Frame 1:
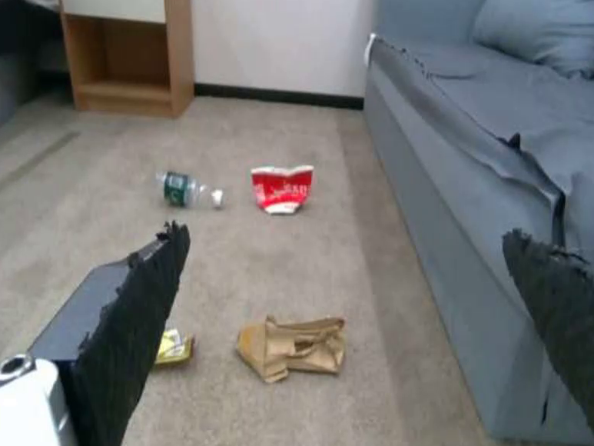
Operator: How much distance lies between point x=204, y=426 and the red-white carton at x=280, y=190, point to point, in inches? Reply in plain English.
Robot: roughly 22.6 inches
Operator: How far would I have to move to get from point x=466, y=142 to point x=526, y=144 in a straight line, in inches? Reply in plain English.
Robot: ~5.7 inches
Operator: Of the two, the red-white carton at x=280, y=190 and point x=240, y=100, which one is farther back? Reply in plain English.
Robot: Point x=240, y=100 is more distant.
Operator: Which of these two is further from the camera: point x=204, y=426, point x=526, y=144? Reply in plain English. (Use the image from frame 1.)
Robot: Point x=204, y=426 is the farther one.
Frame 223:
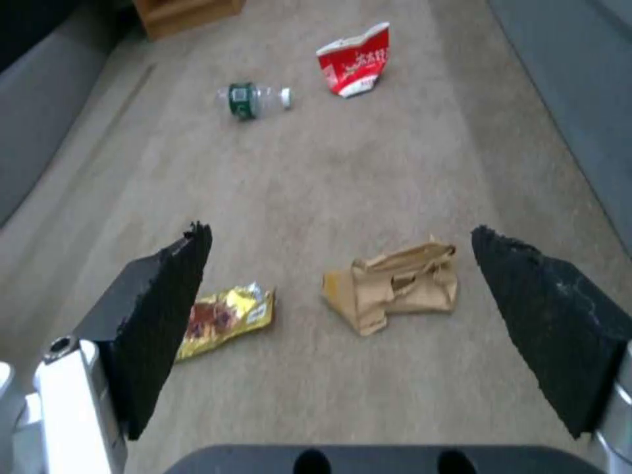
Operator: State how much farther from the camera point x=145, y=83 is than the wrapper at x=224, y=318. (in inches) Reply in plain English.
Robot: 24.4 inches farther.
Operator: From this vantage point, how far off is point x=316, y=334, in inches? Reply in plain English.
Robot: 17.3 inches or so.
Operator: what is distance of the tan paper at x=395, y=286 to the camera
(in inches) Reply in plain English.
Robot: Approximately 16.5 inches.
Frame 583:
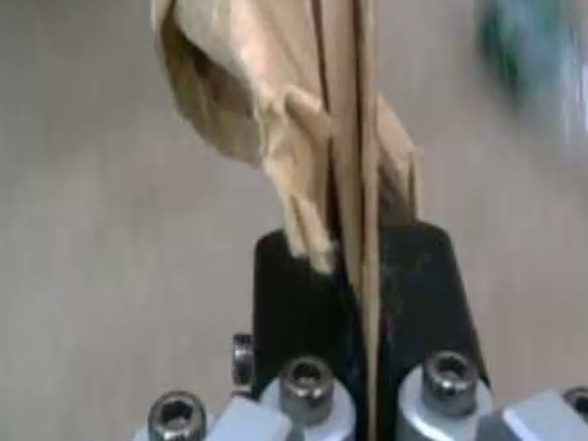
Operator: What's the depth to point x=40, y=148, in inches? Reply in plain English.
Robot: Approximately 18.6 inches.
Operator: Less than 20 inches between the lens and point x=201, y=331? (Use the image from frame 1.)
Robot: no
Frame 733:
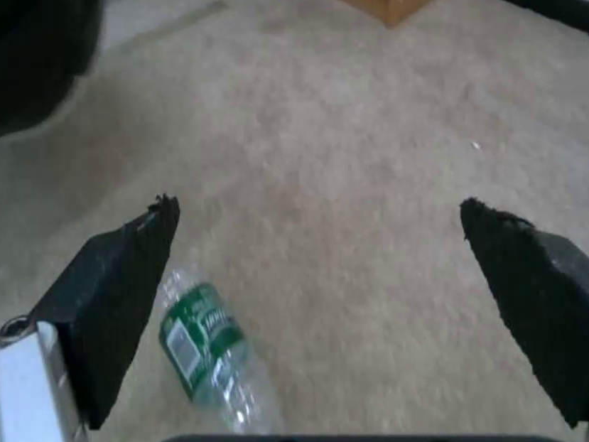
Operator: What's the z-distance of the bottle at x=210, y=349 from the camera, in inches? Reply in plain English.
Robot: 10.7 inches from the camera.
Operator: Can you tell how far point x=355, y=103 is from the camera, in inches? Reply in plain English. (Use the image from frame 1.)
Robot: It's about 73.2 inches away.
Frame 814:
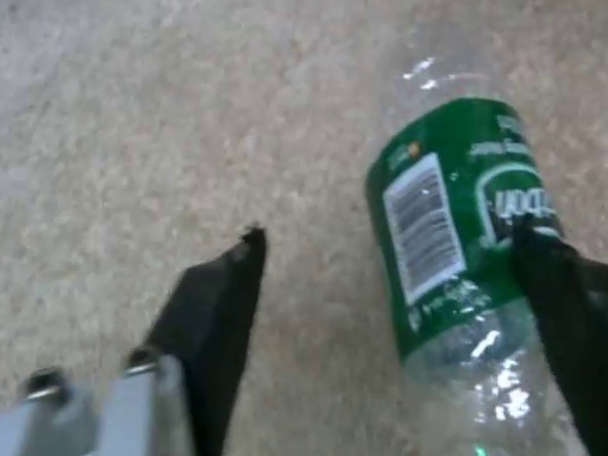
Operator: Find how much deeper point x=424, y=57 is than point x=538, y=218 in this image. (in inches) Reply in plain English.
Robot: It's 3.8 inches deeper.
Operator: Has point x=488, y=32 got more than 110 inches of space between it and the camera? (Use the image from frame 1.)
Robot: no
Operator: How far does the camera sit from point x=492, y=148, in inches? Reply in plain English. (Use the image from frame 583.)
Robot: That's 19.3 inches.
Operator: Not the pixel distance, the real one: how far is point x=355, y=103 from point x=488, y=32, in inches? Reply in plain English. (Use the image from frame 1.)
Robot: ~25.7 inches
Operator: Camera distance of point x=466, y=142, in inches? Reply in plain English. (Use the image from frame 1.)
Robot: The camera is 23.5 inches from point x=466, y=142.
